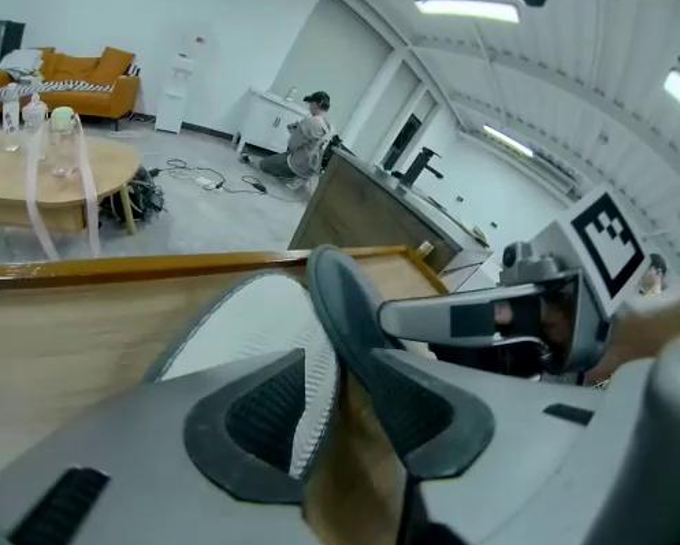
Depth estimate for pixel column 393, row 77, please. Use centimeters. The depth of pixel column 393, row 77 is 261.7 cm.
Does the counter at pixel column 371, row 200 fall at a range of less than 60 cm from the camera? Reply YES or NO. YES
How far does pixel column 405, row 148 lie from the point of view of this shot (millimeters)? In this image, the depth of pixel column 405, row 148 is roughly 4083 mm.
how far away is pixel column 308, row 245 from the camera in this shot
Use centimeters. The z-distance from the camera to pixel column 308, row 245 is 69.8 cm.
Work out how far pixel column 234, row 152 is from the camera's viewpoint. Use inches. Pixel column 234, row 152 appears at a camera distance of 78.8 in.
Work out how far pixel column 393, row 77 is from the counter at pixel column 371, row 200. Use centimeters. The segment joining pixel column 393, row 77 and the counter at pixel column 371, row 200 has a length of 388.2 cm.
